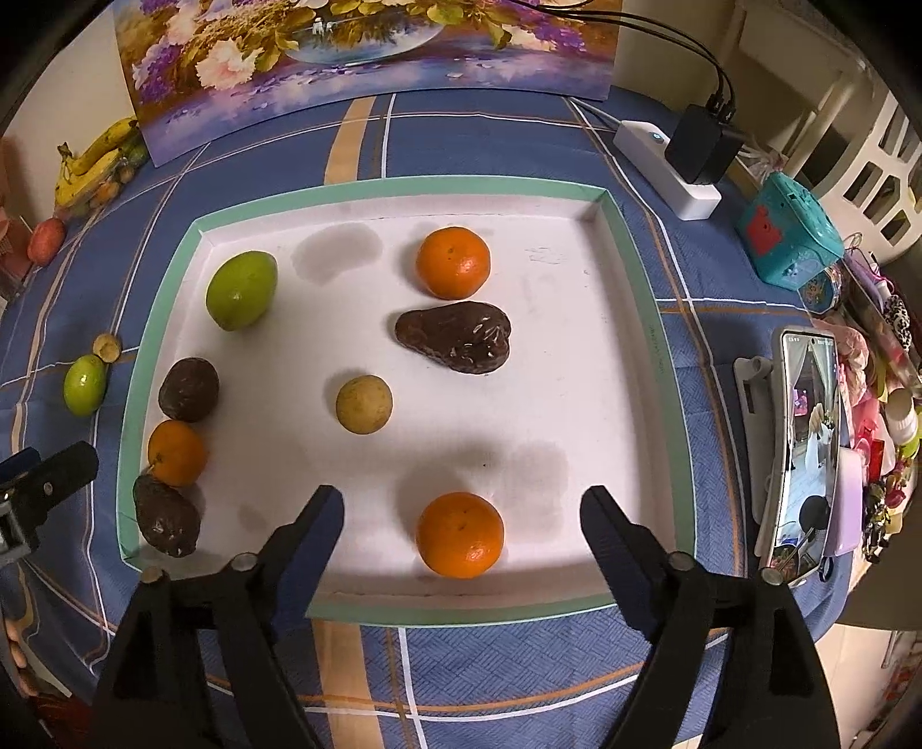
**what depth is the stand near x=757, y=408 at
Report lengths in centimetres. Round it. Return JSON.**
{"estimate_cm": 17}

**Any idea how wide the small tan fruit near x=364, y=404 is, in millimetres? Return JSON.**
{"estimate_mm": 26}

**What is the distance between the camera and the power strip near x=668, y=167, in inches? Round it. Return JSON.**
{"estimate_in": 8}

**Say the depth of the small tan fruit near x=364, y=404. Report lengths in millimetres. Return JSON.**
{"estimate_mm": 148}

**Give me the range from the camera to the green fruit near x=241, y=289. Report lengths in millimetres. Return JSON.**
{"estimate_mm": 157}

